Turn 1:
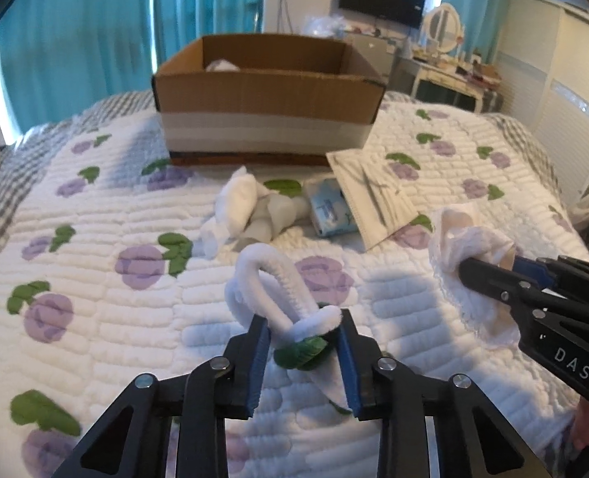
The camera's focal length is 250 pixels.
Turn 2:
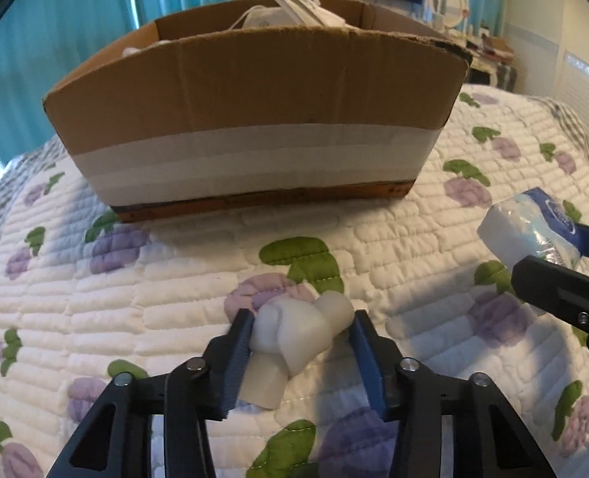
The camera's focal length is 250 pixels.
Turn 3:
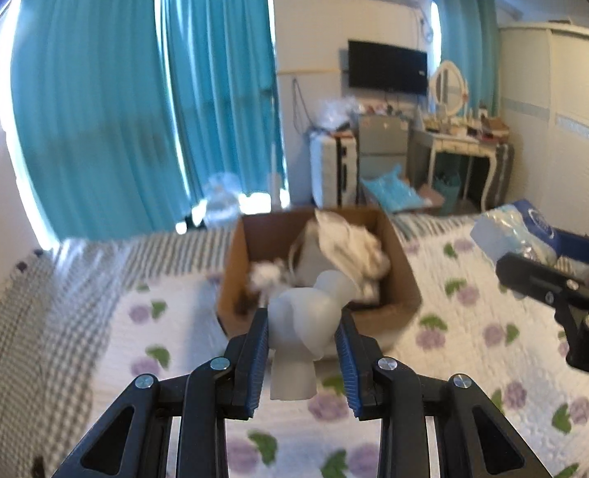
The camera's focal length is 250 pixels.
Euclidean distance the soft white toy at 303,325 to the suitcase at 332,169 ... 1.75 meters
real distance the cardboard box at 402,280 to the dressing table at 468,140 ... 2.03 meters
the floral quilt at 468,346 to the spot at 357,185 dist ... 1.65 meters
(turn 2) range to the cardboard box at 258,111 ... 0.10 meters
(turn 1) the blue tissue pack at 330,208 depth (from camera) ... 0.21 meters
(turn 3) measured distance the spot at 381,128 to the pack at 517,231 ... 1.80 meters
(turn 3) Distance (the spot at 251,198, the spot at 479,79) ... 2.56 meters
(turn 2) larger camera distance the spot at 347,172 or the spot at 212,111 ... the spot at 347,172
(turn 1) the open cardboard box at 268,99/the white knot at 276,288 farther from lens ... the open cardboard box
